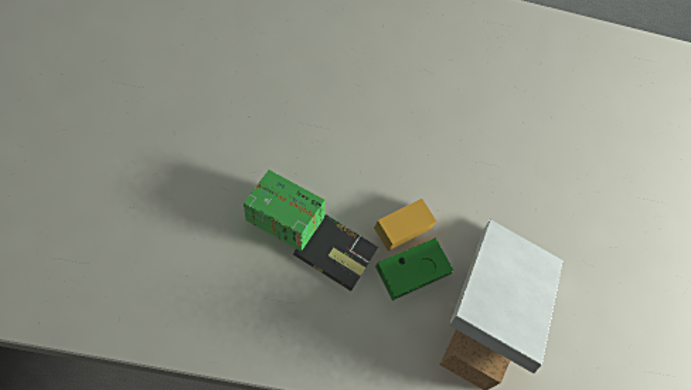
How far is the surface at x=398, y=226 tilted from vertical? 90°
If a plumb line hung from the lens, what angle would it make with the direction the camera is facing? 26°
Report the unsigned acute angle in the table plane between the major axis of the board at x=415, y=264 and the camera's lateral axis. 26°
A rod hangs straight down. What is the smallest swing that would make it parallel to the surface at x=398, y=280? 90°
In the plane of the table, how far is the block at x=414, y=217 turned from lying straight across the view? 30°
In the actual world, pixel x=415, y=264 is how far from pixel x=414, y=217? 6 cm
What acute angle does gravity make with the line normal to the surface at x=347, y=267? 0°
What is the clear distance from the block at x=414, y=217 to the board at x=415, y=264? 1 cm
